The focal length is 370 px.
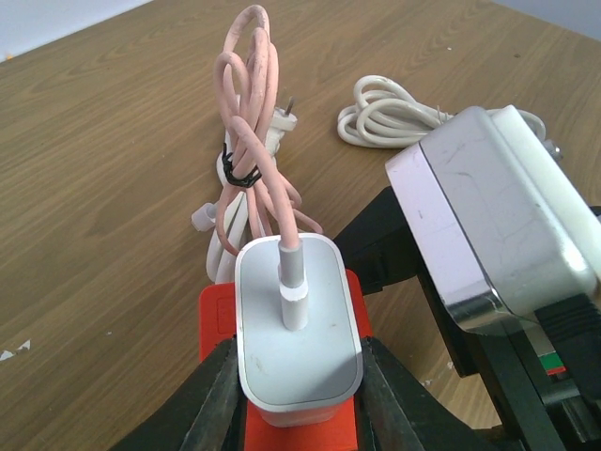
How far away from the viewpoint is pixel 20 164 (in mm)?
275

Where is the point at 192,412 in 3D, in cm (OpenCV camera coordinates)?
(-1.8, 3.1, 6.1)

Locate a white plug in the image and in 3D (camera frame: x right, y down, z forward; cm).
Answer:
(299, 329), at (0.0, 2.3, 8.4)

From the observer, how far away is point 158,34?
390mm

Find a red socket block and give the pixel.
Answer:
(218, 315)

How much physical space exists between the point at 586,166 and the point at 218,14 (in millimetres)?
410

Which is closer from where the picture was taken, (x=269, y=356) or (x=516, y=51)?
(x=269, y=356)

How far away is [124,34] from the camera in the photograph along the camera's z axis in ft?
1.267

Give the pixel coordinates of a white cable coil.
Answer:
[394, 113]

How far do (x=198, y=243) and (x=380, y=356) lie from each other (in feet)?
0.620

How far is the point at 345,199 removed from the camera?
0.916ft

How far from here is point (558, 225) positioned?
0.197 feet

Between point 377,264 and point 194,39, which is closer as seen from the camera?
point 377,264

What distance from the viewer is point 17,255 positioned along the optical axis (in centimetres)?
23.3

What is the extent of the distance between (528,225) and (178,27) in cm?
43.8

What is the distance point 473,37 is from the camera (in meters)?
0.438

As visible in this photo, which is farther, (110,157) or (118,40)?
(118,40)

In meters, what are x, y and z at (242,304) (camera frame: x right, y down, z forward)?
(-0.014, 0.018, 0.088)

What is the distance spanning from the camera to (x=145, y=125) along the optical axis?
30.9cm

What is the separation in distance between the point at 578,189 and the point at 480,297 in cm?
31.5
